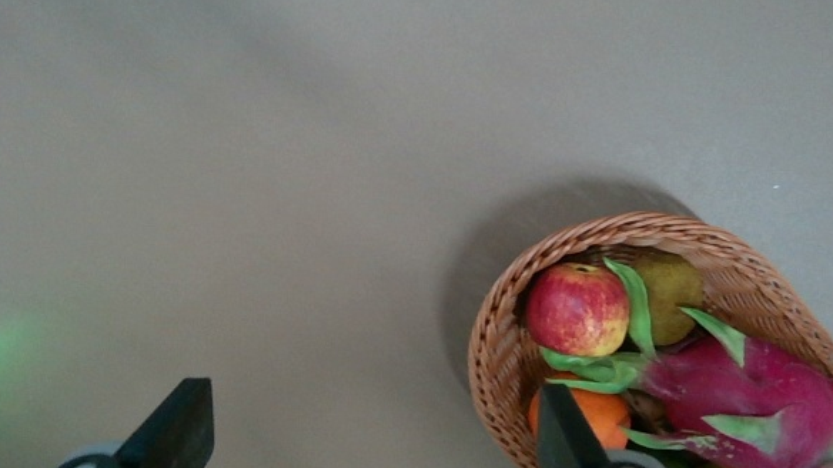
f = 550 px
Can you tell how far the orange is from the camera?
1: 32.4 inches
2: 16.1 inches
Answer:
2
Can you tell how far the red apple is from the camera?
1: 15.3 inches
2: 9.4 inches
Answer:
1
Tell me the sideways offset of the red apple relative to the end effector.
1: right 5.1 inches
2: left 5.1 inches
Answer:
1
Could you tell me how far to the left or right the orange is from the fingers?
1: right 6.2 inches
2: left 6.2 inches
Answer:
1
